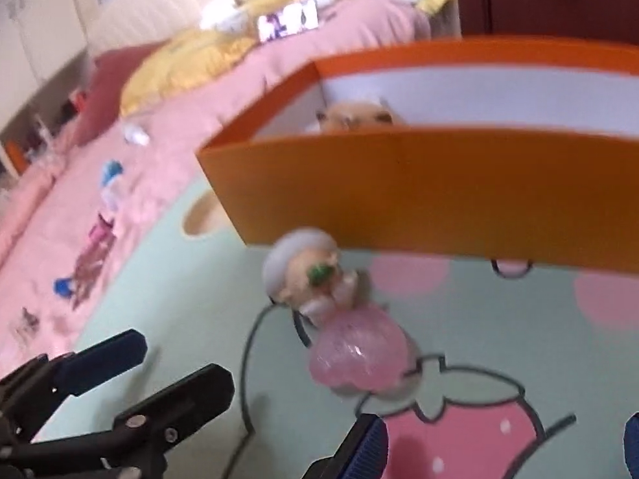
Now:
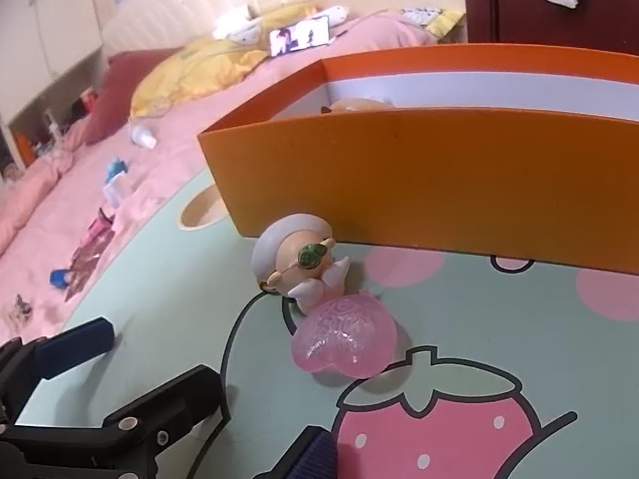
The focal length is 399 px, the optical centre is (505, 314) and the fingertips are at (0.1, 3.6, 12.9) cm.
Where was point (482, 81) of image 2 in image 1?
[478, 78]
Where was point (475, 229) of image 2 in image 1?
[475, 237]
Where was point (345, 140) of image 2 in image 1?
[343, 158]
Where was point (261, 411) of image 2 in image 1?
[288, 422]
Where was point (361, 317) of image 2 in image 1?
[371, 332]
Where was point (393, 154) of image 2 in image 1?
[392, 173]
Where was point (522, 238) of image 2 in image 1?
[521, 244]
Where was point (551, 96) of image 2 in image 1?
[547, 91]
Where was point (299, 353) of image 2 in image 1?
[316, 367]
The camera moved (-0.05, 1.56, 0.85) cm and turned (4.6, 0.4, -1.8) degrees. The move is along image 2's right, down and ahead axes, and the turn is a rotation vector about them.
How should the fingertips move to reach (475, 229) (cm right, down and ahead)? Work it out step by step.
In image 1: (475, 237)
Lens distortion: small
Without the rotation = (475, 237) rotated by (-4.6, -0.4, 1.8) degrees = (474, 269)
Parallax in y = 269 - 229 = 40 px
Pixels from centre = 269 - 314 = -45 px
Depth = (focal length * move down - pixels from centre * move ahead) / parallax = (399 * 1.56 - (-45) * 0.85) / 40 = (622.44 - (-38.25)) / 40 = 660.69 / 40 = 16.5 cm
Right of the camera = (x - centre x) * depth / focal length = (475 - 505) * 16.5 / 399 = -1.2 cm
Down from the camera = (y - centre y) * depth / focal length = (229 - 314) * 16.5 / 399 = -3.5 cm
From the fingertips = (right, down, depth) - fingertips = (-1.2, -3.5, 16.5) - (0.1, 3.6, 12.9) = (-1.3, -7.1, 3.6) cm
Between the fingers? no
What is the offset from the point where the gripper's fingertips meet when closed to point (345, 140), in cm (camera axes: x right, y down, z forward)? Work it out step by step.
In image 1: (343, 158)
Lens distortion: large, but it has little effect on this depth
Without the rotation = (343, 158) rotated by (-4.6, -0.4, 1.8) degrees = (349, 189)
Parallax in y = 189 - 140 = 49 px
Pixels from centre = 189 - 314 = -125 px
Depth = (focal length * move down - pixels from centre * move ahead) / parallax = (399 * 1.56 - (-125) * 0.85) / 49 = (622.44 - (-106.25)) / 49 = 728.69 / 49 = 14.9 cm
Right of the camera ≈ -6.8 cm
Down from the camera ≈ -7.4 cm
From the fingertips = (right, down, depth) - fingertips = (-6.8, -7.4, 14.9) - (0.1, 3.6, 12.9) = (-6.9, -11.0, 2.0) cm
Between the fingers? no
